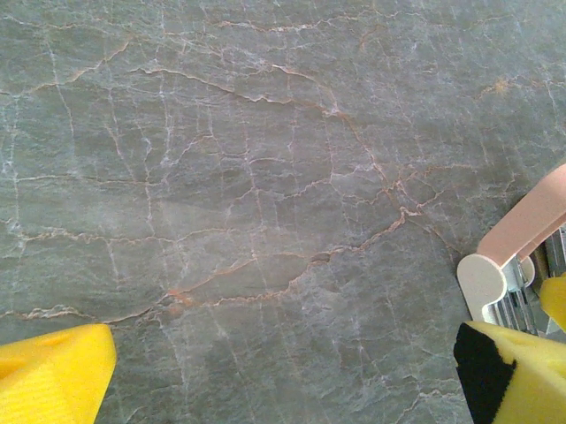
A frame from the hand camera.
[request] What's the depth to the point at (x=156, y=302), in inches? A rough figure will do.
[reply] roughly 5 inches
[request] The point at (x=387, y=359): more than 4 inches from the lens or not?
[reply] yes
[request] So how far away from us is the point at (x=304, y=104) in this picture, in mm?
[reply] roughly 181 millimetres
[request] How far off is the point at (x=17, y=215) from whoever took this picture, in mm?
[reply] roughly 120 millimetres
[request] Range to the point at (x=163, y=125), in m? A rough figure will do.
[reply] roughly 0.15 metres
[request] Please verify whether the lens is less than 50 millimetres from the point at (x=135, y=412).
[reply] no
